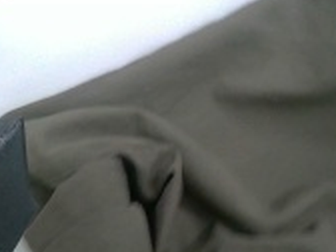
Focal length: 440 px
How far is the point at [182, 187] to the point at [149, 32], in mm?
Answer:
Around 78 millimetres.
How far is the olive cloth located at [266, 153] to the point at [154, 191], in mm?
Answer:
Around 80 millimetres.
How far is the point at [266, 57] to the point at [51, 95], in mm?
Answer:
Around 113 millimetres.
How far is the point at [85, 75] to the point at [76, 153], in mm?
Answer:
Around 53 millimetres.
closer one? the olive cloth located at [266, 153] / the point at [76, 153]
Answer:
The point at [76, 153].
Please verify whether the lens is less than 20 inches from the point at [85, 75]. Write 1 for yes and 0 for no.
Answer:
1
